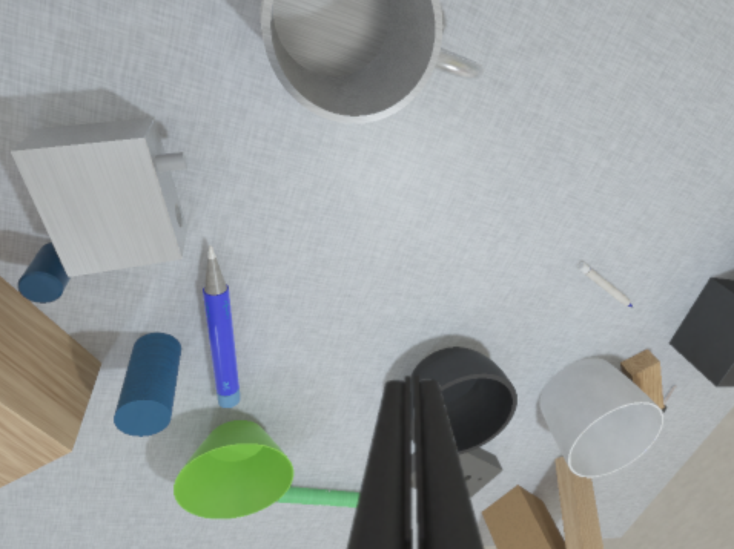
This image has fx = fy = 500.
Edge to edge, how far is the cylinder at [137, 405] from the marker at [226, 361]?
0.021 m
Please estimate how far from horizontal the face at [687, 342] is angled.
90 degrees
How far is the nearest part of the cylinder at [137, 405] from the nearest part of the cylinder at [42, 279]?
0.068 m
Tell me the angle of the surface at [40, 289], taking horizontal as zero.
0 degrees
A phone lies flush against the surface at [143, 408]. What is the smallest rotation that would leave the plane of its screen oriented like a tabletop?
1 degree
